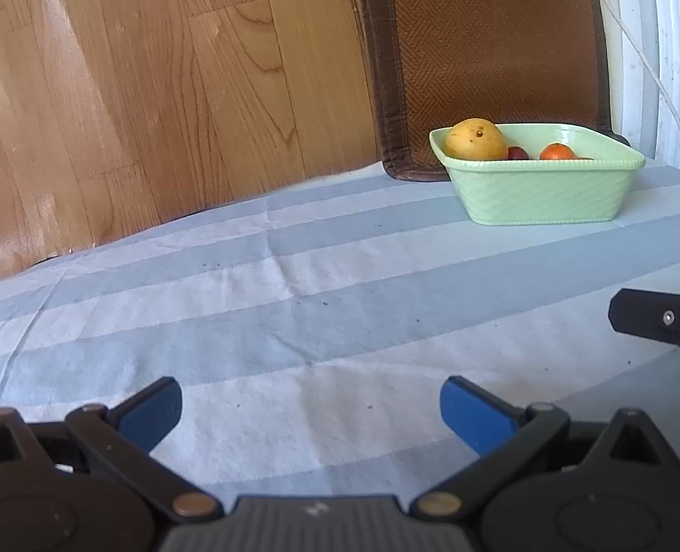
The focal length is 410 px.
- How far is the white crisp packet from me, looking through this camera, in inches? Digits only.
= No white crisp packet in this image
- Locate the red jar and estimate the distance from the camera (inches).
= Red jar not visible
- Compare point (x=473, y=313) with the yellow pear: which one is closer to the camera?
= point (x=473, y=313)
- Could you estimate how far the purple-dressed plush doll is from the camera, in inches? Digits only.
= Can't see any purple-dressed plush doll
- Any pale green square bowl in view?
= Yes
